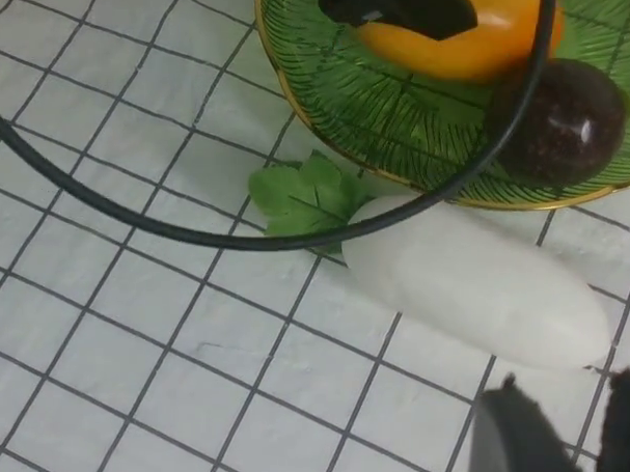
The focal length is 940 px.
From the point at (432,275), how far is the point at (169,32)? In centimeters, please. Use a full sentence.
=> In the real scene, the point at (432,275) and the point at (169,32) are separated by 22.4 centimeters, point to point.
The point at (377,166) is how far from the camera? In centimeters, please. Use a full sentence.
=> The point at (377,166) appears at a camera distance of 49.4 centimeters.
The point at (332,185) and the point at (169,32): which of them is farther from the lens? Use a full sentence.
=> Depth comparison of the point at (332,185) and the point at (169,32): the farther is the point at (169,32).
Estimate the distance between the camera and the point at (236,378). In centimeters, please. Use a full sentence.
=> Relative to the camera, the point at (236,378) sits at a depth of 45.8 centimeters.
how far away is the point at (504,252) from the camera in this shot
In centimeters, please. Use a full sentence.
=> The camera sees the point at (504,252) at a depth of 44.2 centimeters.
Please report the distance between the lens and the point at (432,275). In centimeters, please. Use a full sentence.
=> Relative to the camera, the point at (432,275) sits at a depth of 43.7 centimeters.
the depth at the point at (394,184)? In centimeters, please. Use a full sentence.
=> The point at (394,184) lies at roughly 49.5 centimeters from the camera.
